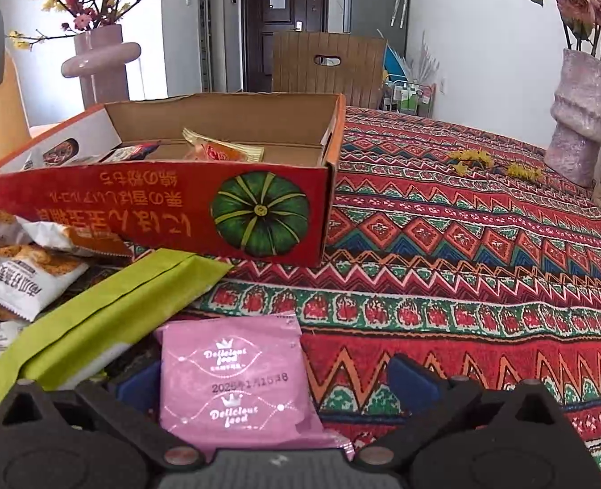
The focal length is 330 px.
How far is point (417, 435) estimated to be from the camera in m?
0.06

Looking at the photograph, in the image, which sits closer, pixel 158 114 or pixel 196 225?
pixel 196 225

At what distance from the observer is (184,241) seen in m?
0.21

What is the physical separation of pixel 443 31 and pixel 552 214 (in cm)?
176.9

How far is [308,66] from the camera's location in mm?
1042

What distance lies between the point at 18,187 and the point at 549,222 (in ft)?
1.69

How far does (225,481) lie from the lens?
4.4cm

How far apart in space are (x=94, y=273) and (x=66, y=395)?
146 mm

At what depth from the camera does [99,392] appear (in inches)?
2.69

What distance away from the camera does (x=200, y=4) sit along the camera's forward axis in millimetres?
2676

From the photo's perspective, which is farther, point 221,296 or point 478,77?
point 478,77

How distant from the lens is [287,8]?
375.3 cm

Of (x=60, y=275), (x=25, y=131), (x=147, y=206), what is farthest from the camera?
(x=25, y=131)

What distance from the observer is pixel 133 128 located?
0.39m

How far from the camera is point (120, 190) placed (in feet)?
0.62

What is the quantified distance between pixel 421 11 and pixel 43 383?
2.74 metres

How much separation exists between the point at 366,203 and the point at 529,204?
21.6cm

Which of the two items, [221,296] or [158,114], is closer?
[221,296]

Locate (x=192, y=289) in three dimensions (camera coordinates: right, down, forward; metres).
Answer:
(-0.056, 0.023, 0.164)

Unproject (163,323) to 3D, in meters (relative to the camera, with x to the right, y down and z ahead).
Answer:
(-0.064, 0.036, 0.143)

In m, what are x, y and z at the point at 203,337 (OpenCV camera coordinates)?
(-0.038, 0.036, 0.121)

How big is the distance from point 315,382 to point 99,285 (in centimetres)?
11.6

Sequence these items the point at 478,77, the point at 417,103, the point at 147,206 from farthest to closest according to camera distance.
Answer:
1. the point at 417,103
2. the point at 478,77
3. the point at 147,206
